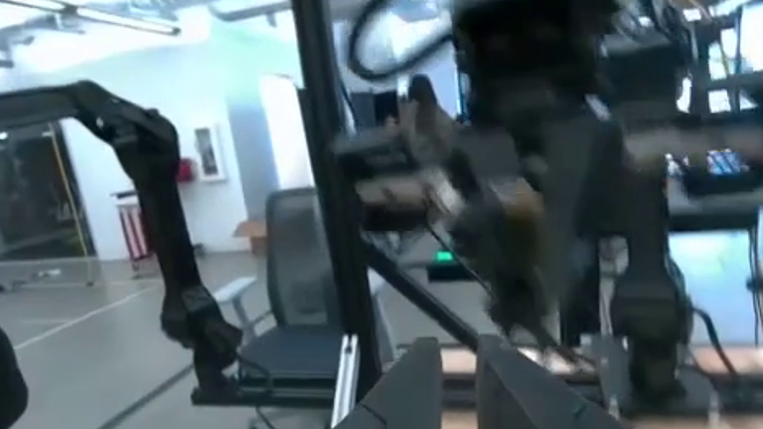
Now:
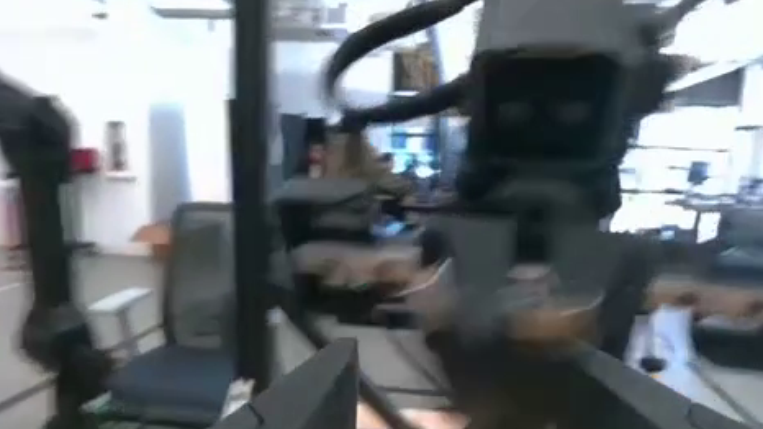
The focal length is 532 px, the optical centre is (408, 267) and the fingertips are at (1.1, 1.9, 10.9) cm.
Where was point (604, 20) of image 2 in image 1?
out of view
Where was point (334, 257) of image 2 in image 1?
[387, 188]
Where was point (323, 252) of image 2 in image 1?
[378, 186]
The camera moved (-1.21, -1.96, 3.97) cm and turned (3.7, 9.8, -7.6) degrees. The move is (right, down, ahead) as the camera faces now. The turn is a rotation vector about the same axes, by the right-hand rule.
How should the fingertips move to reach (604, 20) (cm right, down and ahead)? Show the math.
Match in image 1: out of view, so can't triangulate
Estimated depth ~ 15.6 cm
Right of the camera = (x - centre x) * depth / focal length = (604 - 408) * 15.6 / 532 = 5.7 cm
Down from the camera = (y - centre y) * depth / focal length = (20 - 267) * 15.6 / 532 = -7.2 cm
Offset = (right, down, depth) - fingertips = (5.7, -7.2, 15.6) - (1.1, 1.9, 10.9) = (4.6, -9.1, 4.7) cm
Would the fingertips close on that exact spot? no
